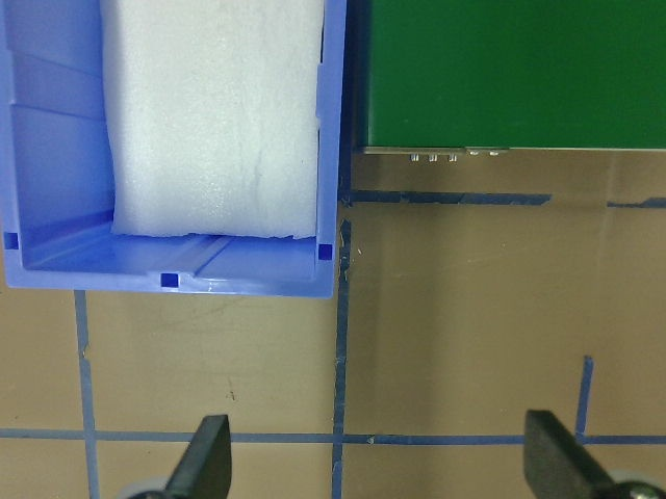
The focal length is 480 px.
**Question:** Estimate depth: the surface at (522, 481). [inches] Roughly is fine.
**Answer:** Approx. 19 inches

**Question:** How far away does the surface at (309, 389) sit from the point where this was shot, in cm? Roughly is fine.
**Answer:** Approx. 46 centimetres

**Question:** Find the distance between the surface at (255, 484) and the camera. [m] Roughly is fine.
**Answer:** Approx. 0.48 metres

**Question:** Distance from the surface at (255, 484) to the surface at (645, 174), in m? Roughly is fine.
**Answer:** Approx. 0.47 metres

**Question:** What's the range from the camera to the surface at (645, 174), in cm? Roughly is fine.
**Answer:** Approx. 43 centimetres

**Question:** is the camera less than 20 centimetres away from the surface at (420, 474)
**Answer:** No

